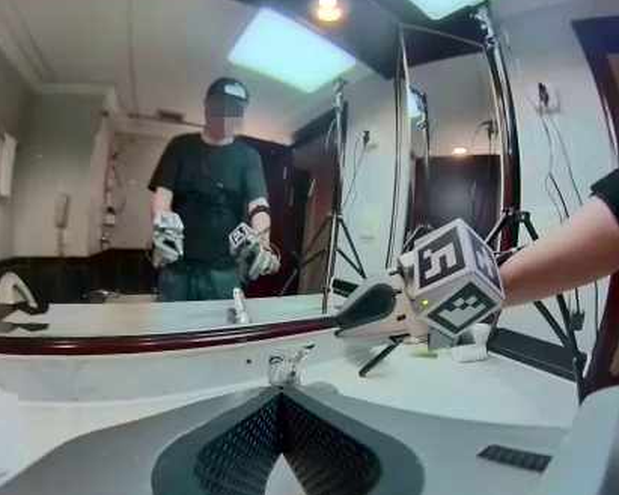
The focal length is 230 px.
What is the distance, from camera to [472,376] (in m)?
0.505

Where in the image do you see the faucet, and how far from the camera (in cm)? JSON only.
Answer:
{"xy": [285, 369], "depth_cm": 32.8}

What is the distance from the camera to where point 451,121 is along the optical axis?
0.890m

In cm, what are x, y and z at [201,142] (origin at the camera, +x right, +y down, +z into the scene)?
(-44.8, -46.2, 86.7)

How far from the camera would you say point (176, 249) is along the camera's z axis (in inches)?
25.25

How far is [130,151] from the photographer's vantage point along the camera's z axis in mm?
1668

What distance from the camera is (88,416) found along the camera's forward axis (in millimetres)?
202

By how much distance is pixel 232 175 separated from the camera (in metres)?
0.940

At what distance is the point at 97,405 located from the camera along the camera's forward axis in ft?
0.753

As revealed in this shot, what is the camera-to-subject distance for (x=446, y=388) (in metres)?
0.453

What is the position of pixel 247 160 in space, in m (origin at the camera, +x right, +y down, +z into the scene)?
(-0.271, -0.401, 0.981)

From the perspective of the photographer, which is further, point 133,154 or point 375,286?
point 133,154

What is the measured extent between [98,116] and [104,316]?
1.556m

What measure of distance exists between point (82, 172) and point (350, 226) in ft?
5.976

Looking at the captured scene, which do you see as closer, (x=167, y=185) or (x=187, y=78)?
(x=167, y=185)

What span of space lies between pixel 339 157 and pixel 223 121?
0.508 meters

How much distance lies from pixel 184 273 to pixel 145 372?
0.659 metres
